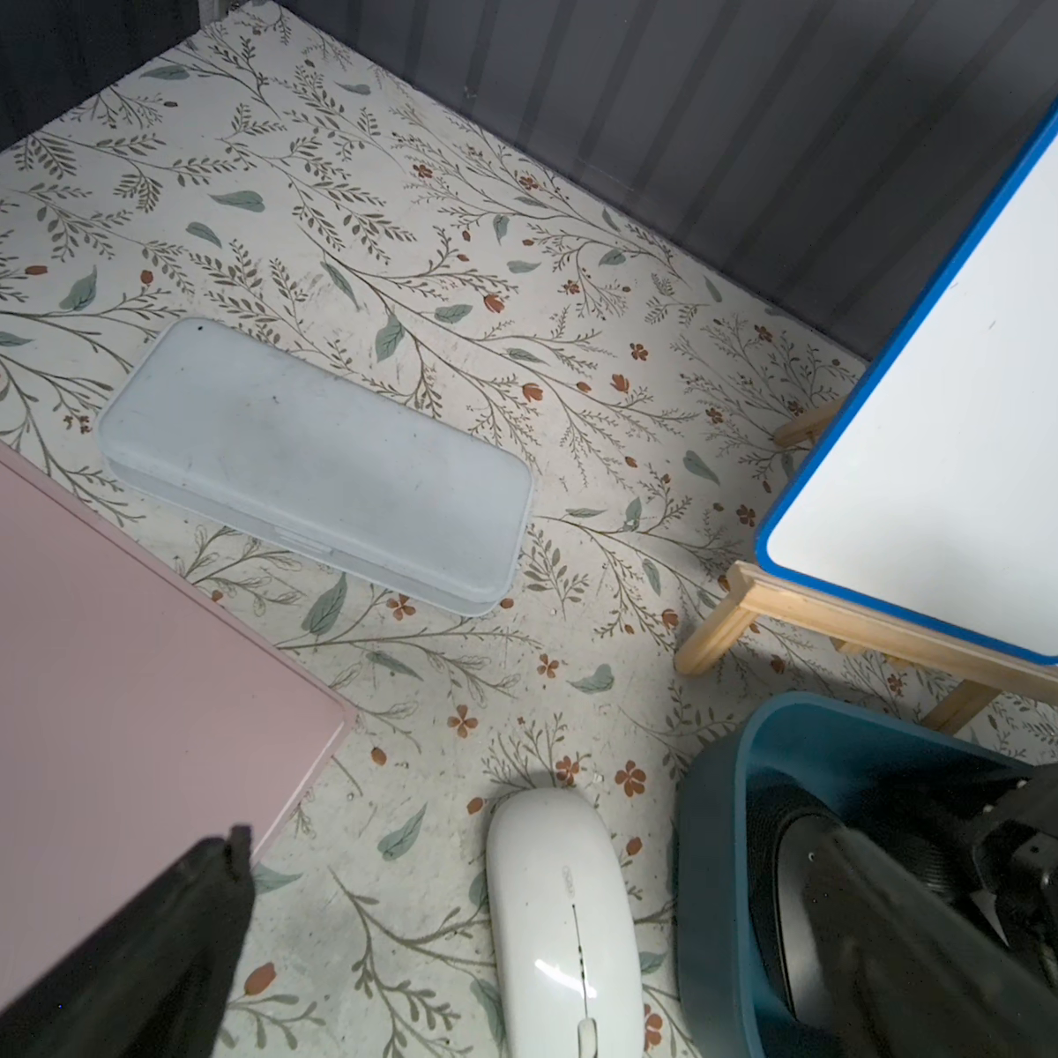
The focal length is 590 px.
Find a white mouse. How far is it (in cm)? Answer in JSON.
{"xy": [565, 945], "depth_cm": 23.6}
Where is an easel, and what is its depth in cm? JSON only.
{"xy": [860, 629], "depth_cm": 29.0}
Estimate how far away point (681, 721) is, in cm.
33.3
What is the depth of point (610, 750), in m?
0.31
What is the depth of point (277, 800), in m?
0.25
